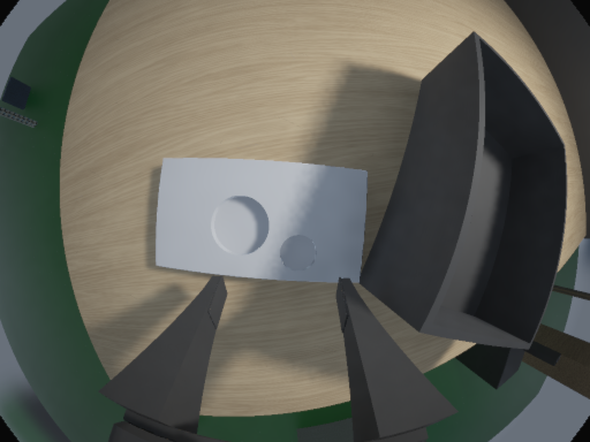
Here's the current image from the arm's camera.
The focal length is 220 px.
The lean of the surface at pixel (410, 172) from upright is 0 degrees.
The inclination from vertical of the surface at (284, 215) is 90 degrees.
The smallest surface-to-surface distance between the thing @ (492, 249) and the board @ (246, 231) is 0.4 centimeters.
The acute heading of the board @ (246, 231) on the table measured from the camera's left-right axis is 4 degrees.
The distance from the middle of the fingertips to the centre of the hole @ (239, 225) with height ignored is 4.7 centimeters.
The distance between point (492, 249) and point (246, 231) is 26.4 centimeters.
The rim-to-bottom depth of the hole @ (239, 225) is 0.8 centimeters.
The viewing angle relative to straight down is 4 degrees.
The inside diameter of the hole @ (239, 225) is 4.3 centimeters.
